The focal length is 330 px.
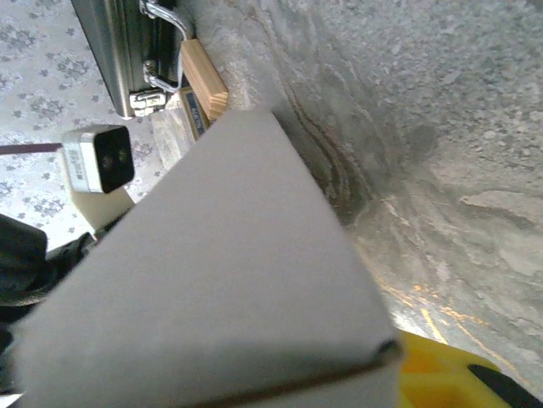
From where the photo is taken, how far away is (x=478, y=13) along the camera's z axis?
87 mm

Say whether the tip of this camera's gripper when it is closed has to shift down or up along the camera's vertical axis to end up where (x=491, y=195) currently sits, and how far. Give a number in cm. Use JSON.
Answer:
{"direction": "up", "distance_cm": 3.8}

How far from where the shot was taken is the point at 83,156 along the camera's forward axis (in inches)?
8.47

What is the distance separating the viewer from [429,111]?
4.33 inches

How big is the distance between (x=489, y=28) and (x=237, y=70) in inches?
6.65

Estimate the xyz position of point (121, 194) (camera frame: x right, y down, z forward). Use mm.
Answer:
(-115, -8, 252)

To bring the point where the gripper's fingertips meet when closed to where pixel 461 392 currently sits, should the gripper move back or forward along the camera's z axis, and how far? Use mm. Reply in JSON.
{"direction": "back", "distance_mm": 36}

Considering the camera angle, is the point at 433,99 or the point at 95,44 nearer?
the point at 433,99

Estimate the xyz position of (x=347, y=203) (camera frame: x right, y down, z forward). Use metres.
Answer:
(0.038, 0.000, 0.169)

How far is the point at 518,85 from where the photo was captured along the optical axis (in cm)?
8.5

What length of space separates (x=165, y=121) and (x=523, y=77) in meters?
0.487

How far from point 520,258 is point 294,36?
0.131m

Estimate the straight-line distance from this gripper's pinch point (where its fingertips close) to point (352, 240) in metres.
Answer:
0.094

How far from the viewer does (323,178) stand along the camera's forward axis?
181 millimetres

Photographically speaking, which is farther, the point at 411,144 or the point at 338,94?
the point at 338,94

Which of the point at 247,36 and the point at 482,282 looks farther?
the point at 247,36

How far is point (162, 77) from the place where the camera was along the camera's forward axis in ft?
1.115

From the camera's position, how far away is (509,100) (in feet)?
0.289

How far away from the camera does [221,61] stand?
24.3 cm

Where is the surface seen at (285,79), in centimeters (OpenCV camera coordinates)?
(0.7, -6.7, 17.8)

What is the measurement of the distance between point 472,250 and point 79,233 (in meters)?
0.718

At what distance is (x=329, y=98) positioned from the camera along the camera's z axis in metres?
0.152

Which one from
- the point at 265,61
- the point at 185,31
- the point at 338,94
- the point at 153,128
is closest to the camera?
the point at 338,94

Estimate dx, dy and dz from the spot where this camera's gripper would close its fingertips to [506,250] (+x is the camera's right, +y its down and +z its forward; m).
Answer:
(0.072, -0.021, 0.010)

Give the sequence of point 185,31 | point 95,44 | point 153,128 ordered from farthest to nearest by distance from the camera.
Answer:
point 153,128, point 95,44, point 185,31
